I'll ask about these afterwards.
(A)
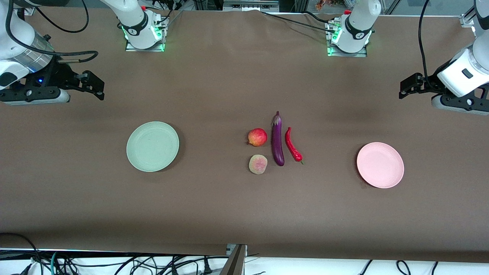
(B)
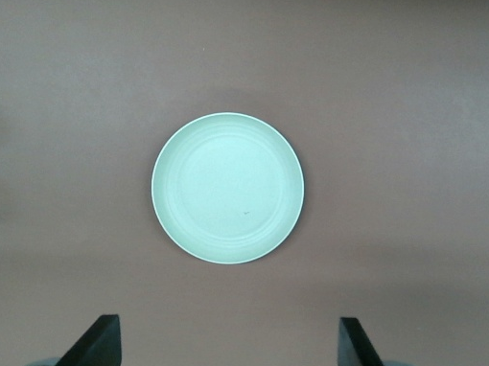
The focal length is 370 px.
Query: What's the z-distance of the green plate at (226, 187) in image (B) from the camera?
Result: Roughly 57.2 centimeters.
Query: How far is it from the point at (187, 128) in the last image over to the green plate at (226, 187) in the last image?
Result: Roughly 10.5 centimeters.
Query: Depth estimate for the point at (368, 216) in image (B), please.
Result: Roughly 57.4 centimeters.
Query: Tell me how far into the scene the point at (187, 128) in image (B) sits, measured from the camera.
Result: Roughly 55.1 centimeters.
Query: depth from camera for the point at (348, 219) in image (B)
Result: Roughly 57.5 centimeters.
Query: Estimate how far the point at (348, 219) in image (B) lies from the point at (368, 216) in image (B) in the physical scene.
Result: Roughly 3.2 centimeters.
